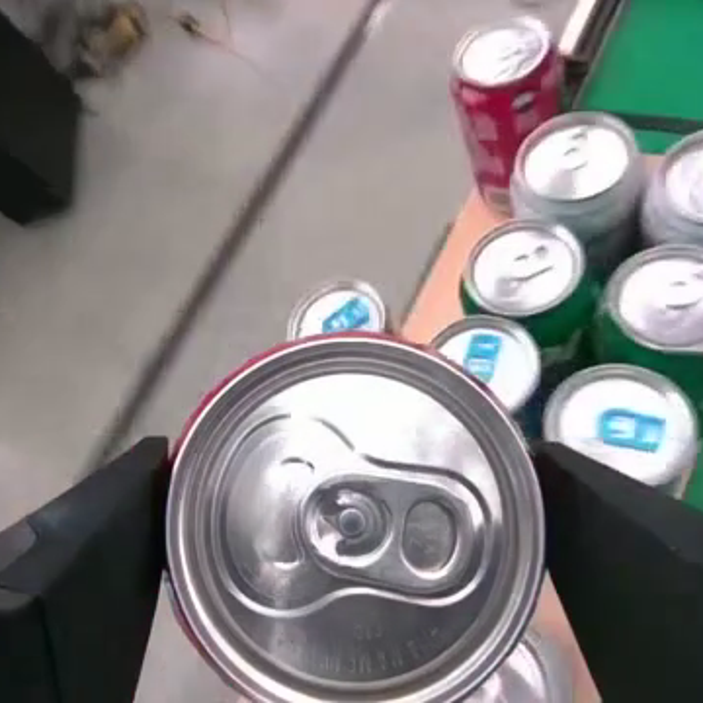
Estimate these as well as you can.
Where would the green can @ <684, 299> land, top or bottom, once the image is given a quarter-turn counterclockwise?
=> Top
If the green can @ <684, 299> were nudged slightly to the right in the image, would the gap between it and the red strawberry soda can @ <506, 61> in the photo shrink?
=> No
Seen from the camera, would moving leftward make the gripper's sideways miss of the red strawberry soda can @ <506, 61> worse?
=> Yes
